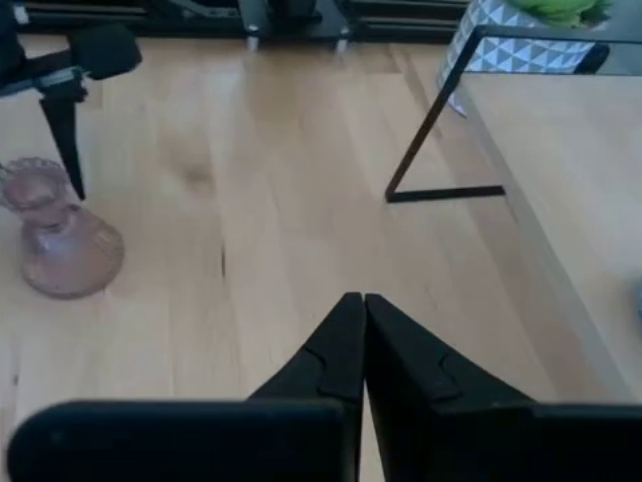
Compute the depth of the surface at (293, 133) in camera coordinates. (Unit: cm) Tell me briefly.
It's 43.4 cm away.
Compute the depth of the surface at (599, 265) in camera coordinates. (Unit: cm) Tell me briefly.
It's 22.5 cm away.
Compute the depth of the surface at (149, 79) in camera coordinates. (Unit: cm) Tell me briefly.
It's 43.7 cm away.
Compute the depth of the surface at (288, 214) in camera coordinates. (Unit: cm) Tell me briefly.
It's 38.3 cm away.
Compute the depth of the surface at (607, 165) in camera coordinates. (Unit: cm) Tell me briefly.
It's 26.9 cm away.
